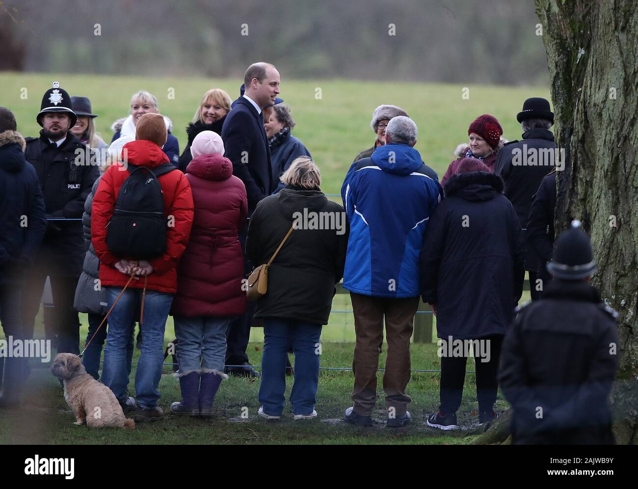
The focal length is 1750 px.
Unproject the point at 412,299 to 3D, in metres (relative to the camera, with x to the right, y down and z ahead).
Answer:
(0.67, 0.40, 12.62)

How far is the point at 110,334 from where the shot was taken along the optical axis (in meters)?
12.4

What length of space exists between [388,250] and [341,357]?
5.69 meters

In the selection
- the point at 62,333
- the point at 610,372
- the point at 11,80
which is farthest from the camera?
the point at 11,80

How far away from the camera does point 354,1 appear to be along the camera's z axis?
6819cm

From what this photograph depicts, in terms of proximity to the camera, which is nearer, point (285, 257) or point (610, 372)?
point (610, 372)

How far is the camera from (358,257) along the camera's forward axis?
1257 centimetres

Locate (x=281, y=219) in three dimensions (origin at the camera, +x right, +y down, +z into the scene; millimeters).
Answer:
(-268, -183, 12625)

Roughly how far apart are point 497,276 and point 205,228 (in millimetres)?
2111

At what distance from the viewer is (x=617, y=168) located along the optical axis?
991 cm

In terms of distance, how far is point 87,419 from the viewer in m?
11.7

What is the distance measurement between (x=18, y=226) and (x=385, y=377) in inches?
116

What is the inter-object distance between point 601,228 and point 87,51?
55.6m

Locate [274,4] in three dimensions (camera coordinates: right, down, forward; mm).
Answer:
(-1771, -9557, 69625)

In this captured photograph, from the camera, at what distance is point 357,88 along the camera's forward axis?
6512 centimetres

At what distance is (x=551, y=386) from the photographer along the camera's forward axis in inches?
292

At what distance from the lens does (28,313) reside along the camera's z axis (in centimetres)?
1427

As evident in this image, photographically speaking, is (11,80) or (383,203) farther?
(11,80)

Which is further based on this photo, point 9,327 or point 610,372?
point 9,327

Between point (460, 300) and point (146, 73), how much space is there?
177ft

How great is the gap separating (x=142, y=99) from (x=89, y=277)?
4.43 meters

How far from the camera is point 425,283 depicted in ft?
41.0

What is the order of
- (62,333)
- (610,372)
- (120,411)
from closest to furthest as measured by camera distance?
(610,372) < (120,411) < (62,333)
